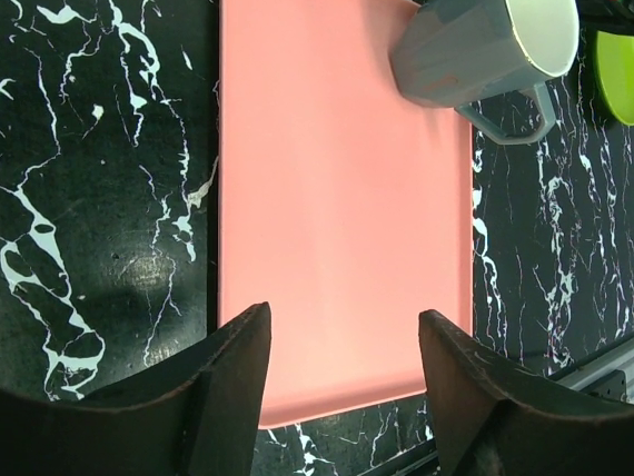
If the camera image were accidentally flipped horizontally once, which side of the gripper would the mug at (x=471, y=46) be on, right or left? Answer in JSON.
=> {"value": "left"}
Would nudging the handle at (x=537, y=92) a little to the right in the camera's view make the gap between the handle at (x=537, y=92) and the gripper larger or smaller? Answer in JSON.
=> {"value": "larger"}
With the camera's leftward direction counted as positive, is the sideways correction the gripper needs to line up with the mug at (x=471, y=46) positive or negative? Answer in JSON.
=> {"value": "negative"}
